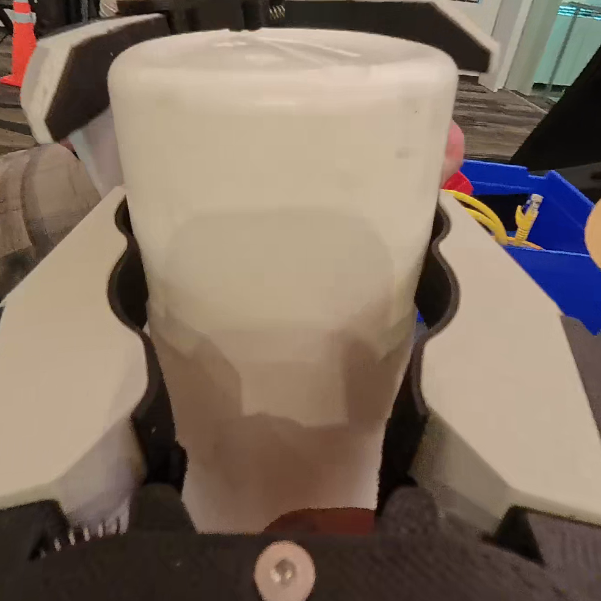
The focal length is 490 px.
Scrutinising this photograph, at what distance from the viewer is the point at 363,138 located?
79 millimetres

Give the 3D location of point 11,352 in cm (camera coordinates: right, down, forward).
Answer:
(-4.7, 0.8, 8.0)

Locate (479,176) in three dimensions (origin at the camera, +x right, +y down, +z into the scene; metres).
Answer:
(0.219, -0.158, 0.598)

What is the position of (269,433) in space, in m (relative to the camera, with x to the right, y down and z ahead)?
(-0.008, 0.029, 0.116)

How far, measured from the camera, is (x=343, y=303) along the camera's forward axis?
0.10 metres

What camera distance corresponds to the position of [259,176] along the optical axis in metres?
0.08

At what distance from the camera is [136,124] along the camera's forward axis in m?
0.08

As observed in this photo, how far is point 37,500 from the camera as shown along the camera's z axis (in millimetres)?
63

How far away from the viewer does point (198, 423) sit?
12.0 cm

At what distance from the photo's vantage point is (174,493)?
0.06 metres

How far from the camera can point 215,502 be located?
0.13m

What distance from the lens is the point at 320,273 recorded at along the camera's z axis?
0.09 meters
